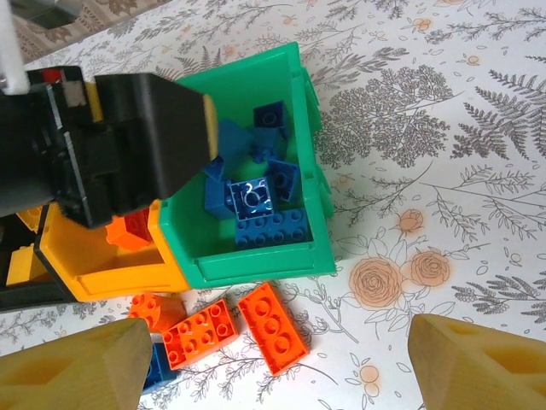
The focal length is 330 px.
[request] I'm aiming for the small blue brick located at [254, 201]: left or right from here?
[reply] Left.
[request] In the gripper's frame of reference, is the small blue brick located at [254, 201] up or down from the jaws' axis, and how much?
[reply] Down 47mm.
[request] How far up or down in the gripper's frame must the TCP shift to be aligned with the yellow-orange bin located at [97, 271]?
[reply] Down 123mm.
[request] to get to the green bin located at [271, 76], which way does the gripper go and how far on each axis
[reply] Left 3mm / up 50mm / forward 239mm.
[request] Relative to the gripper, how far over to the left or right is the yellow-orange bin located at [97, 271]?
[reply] Left 172mm.
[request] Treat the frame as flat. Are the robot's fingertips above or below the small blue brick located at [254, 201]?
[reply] Below.
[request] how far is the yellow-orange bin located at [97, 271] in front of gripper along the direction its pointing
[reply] 196mm.
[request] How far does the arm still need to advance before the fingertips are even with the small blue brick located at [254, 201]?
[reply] 193mm.
